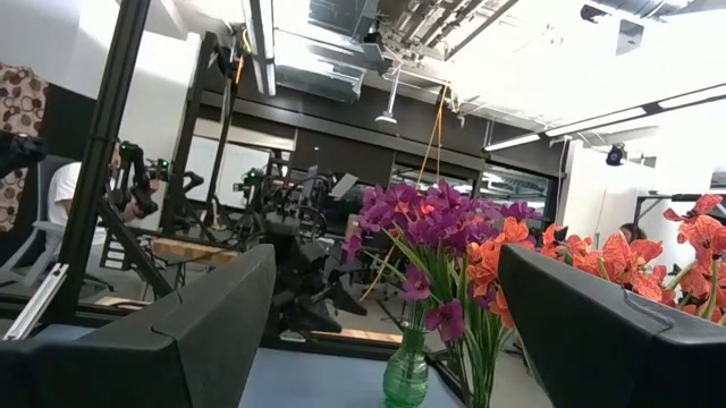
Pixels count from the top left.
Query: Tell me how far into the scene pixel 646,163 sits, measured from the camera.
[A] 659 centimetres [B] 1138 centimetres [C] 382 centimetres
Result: C
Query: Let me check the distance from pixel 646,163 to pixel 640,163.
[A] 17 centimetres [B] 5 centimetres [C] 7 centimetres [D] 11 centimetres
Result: B
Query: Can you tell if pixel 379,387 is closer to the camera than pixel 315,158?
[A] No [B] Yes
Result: B
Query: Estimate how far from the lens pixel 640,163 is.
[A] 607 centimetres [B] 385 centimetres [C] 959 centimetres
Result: B
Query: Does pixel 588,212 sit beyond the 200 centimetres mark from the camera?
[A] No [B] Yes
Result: B
